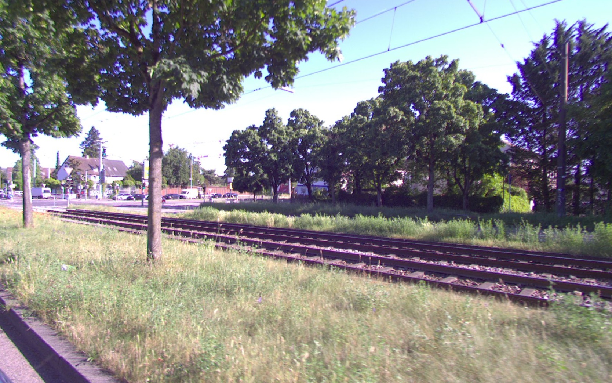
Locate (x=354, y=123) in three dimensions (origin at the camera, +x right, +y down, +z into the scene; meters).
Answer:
(5.45, -7.41, 41.36)

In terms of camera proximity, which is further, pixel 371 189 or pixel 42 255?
pixel 371 189

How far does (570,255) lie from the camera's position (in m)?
9.42

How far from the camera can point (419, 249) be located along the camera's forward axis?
10.9 metres

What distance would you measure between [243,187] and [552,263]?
50888mm

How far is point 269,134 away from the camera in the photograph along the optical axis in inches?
1790

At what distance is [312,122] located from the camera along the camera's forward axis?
4964cm

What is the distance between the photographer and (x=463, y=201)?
132 ft

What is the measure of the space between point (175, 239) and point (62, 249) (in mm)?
3604

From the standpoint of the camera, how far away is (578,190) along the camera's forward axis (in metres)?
34.0

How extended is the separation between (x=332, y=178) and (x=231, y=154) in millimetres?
14484

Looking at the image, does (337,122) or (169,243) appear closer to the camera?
(169,243)

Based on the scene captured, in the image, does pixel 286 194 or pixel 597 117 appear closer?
pixel 597 117

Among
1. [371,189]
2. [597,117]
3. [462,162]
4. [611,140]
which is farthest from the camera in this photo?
[371,189]

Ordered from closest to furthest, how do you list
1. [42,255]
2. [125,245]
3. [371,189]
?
[42,255]
[125,245]
[371,189]

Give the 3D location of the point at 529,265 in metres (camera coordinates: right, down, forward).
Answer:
(4.65, 1.50, 7.97)

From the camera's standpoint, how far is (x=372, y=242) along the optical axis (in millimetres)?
12176

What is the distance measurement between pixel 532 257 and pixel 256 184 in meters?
50.2

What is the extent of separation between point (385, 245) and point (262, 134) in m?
35.7

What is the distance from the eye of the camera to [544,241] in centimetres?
1063

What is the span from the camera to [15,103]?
499 inches

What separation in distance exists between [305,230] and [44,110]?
11536 millimetres

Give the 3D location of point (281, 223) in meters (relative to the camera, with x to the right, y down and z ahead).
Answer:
(-1.14, 1.38, 16.53)
